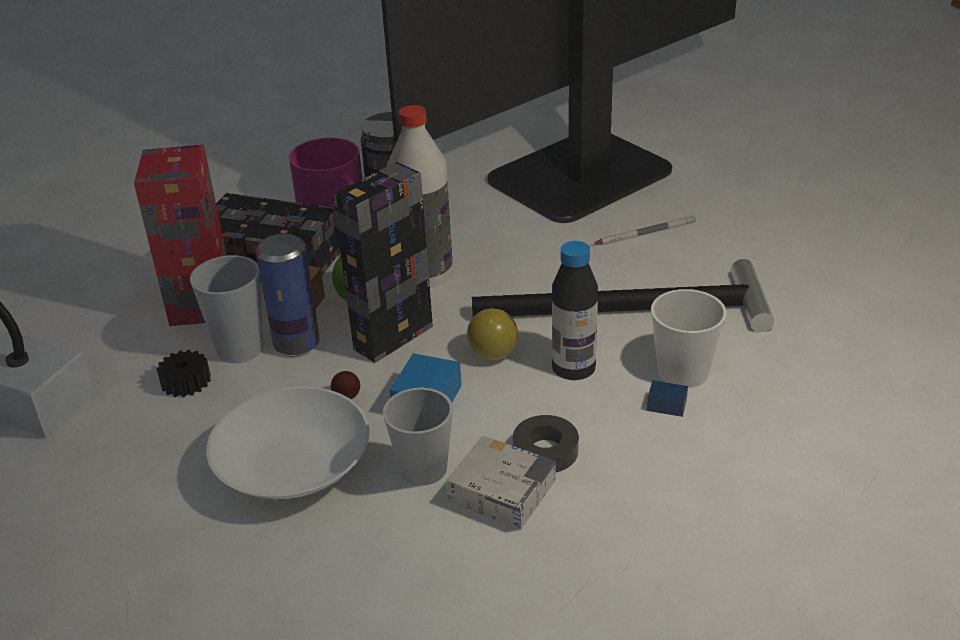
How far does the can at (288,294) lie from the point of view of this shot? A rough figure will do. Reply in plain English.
It's roughly 48 in from the lens.
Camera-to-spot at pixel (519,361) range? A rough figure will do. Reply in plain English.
Its depth is about 49 in.
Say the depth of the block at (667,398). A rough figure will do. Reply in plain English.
Somewhere near 46 in.
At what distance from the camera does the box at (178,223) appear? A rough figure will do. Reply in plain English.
It's 49 in away.
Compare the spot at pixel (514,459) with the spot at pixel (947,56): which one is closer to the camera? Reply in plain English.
The spot at pixel (514,459) is nearer.
